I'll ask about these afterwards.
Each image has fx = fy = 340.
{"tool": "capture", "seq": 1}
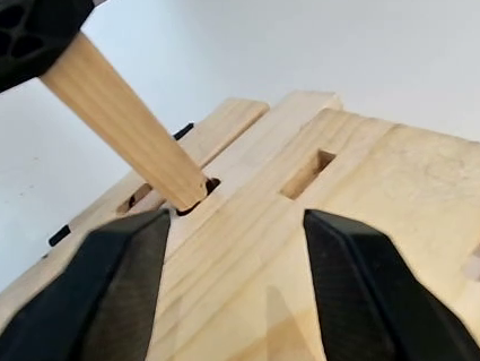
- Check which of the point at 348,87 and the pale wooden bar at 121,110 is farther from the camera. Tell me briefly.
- The point at 348,87 is the more distant one.
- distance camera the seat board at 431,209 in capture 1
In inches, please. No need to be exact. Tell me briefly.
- Its depth is about 5 inches.
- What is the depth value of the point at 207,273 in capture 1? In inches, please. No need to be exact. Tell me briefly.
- Roughly 6 inches from the viewpoint.
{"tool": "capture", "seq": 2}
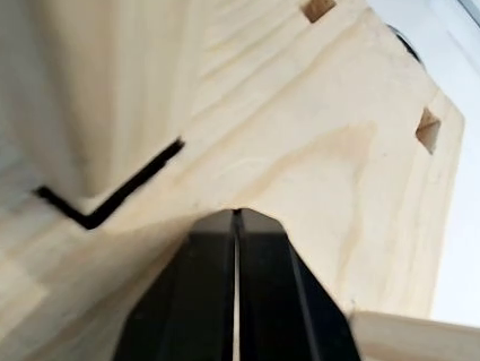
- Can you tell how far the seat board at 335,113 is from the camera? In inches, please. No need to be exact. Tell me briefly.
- Roughly 6 inches.
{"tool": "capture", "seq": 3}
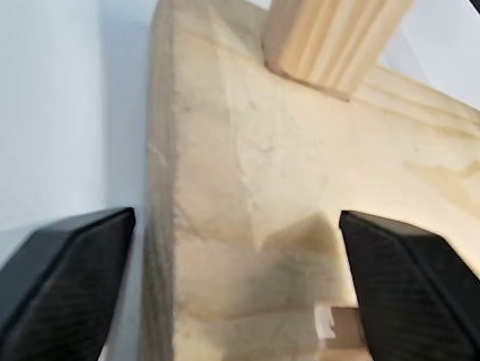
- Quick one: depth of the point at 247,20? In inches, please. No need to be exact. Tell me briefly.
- About 5 inches.
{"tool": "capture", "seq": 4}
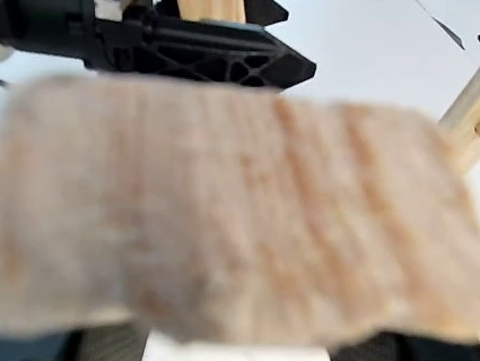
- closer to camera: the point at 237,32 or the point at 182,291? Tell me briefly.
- The point at 182,291 is the nearer one.
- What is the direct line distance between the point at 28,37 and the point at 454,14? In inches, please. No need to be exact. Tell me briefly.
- They're about 23 inches apart.
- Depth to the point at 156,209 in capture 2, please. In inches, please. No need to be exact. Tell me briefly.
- Around 4 inches.
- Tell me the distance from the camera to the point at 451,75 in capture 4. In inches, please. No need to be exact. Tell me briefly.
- Its depth is about 18 inches.
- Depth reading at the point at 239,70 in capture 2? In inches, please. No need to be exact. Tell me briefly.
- 5 inches or so.
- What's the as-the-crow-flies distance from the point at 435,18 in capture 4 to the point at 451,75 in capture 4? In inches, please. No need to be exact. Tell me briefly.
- They're about 5 inches apart.
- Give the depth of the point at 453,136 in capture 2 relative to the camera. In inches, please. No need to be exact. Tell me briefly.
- Its depth is about 8 inches.
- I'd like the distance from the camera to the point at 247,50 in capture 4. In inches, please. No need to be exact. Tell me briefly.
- About 5 inches.
